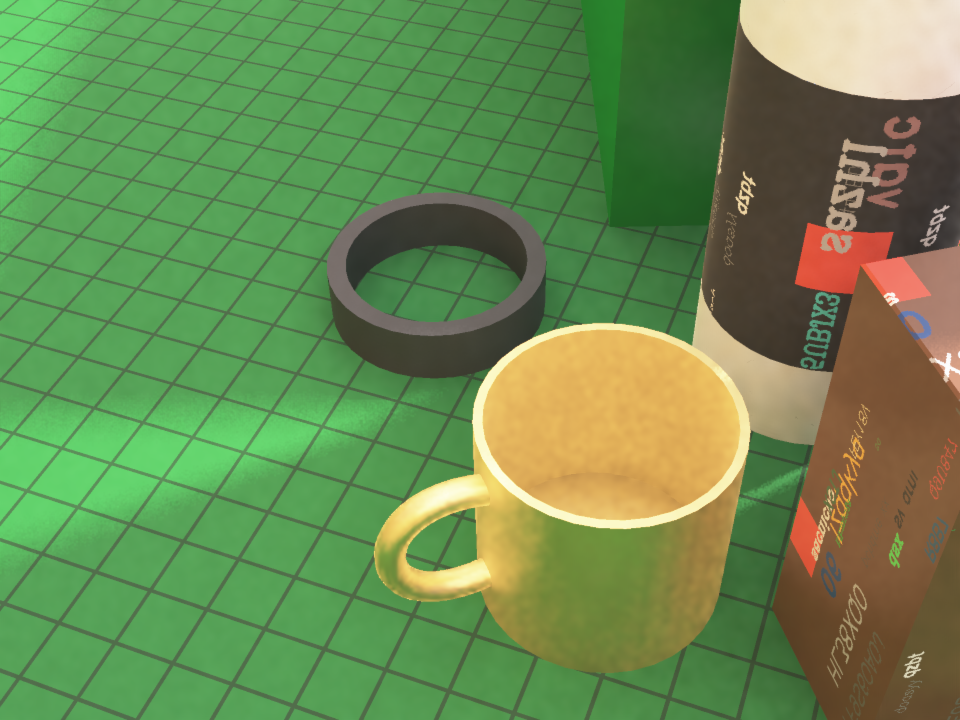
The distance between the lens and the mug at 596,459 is 0.463 m.
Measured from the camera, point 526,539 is 0.377 m away.
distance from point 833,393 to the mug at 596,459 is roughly 0.129 m
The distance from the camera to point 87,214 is 0.589 m.
